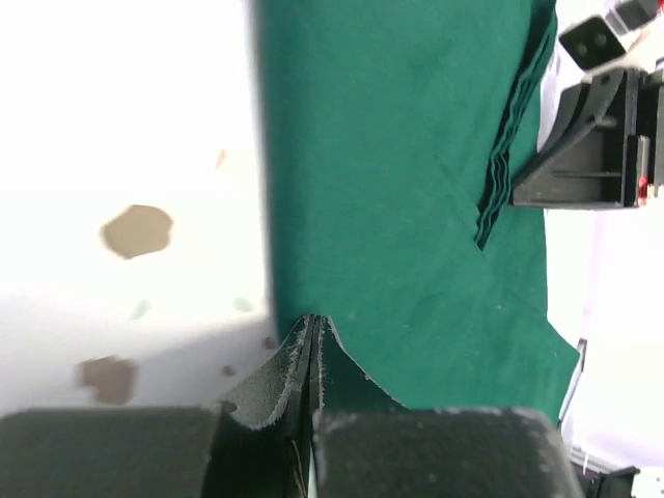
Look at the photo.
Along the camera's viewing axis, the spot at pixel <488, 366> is 0.271 metres out.
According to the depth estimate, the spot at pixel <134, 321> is 0.104 metres from the camera.
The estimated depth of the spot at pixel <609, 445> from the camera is 0.836 metres.
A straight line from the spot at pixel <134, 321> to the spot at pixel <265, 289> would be 0.043 metres long.
